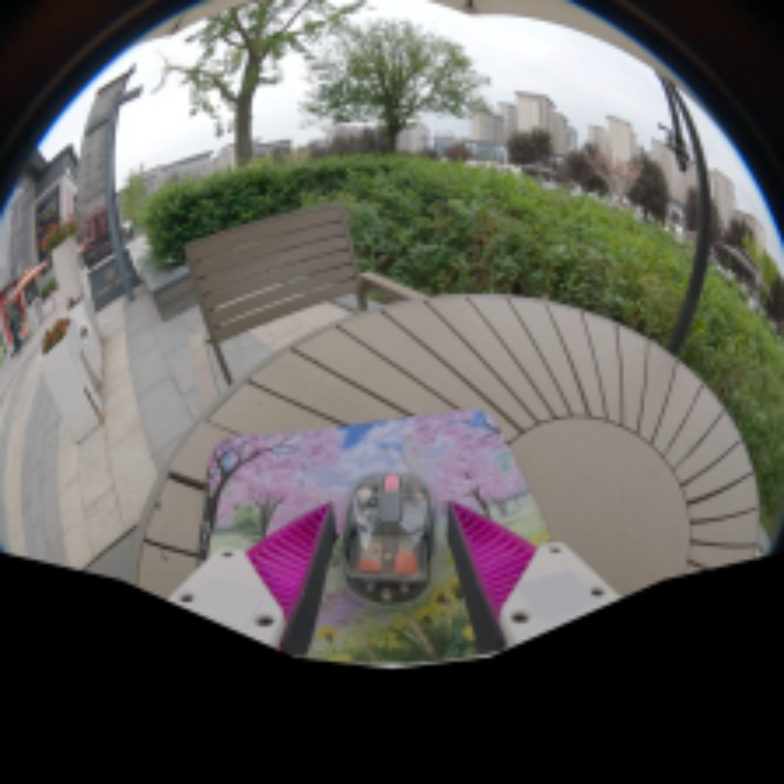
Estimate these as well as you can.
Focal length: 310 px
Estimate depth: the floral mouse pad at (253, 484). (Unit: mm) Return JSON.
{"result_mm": 234}
